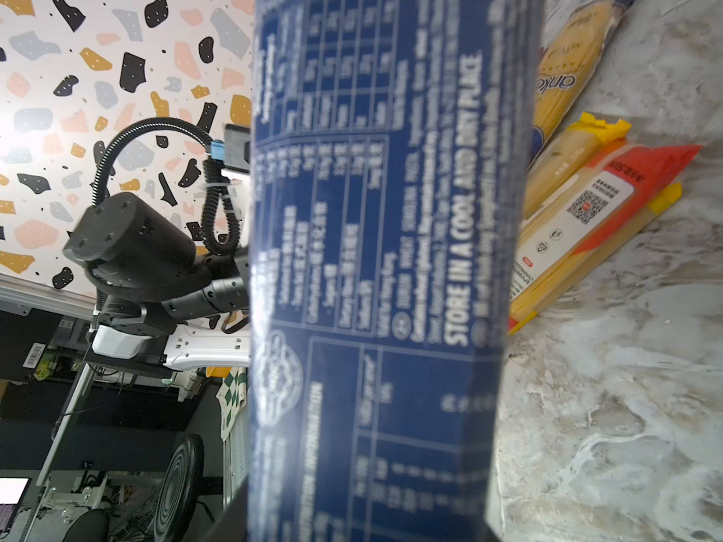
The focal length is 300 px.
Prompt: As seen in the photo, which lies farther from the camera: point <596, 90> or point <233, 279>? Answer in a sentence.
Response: Point <596, 90> is further.

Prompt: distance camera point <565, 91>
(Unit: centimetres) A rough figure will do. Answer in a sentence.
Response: The depth is 37cm.

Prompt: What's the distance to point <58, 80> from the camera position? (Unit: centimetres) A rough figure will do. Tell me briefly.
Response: Close to 47cm.

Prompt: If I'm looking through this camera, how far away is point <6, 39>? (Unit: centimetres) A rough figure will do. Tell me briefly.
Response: 43cm or so.

